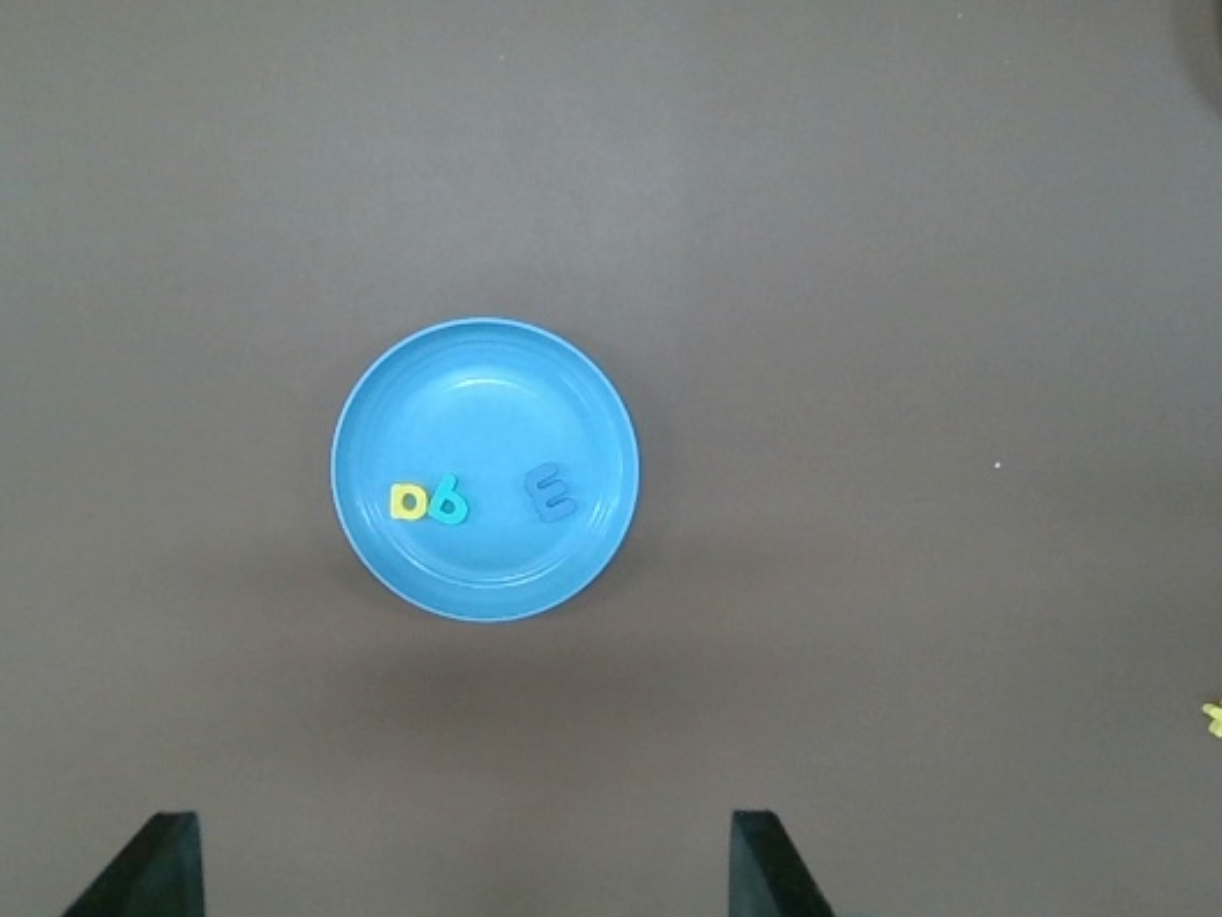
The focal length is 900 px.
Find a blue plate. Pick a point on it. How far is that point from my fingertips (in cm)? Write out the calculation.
Where the fingertips would meet: pixel (469, 831), depth ~ 16.4 cm
Blue plate: pixel (484, 441), depth ~ 59.2 cm
Ahead = object depth - fingertip depth = 59.2 - 16.4 = 42.8 cm
Right of the fingertips ~ -1.7 cm
Down from the fingertips ~ -9.6 cm
Total distance = sqrt(ahead**2 + right**2 + down**2) = sqrt(42.8**2 + (-1.7)**2 + (-9.6)**2) = 43.9 cm
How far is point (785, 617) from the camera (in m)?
0.62
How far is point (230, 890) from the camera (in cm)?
65.1
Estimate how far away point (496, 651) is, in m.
0.62
